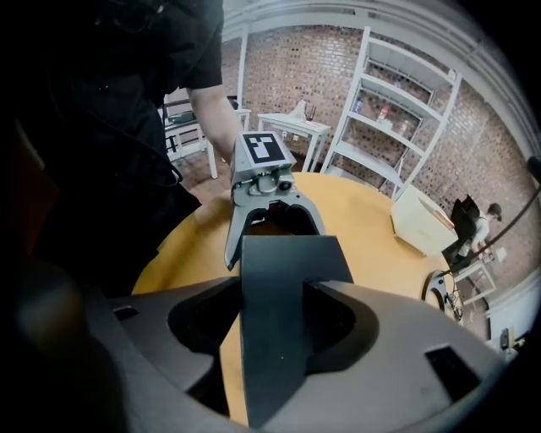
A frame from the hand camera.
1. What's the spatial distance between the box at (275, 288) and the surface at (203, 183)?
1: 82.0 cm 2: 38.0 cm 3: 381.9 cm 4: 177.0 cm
4
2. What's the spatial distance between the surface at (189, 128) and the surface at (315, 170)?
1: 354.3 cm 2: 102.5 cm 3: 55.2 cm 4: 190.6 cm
4
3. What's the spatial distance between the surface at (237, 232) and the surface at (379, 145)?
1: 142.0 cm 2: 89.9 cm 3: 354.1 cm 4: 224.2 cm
4
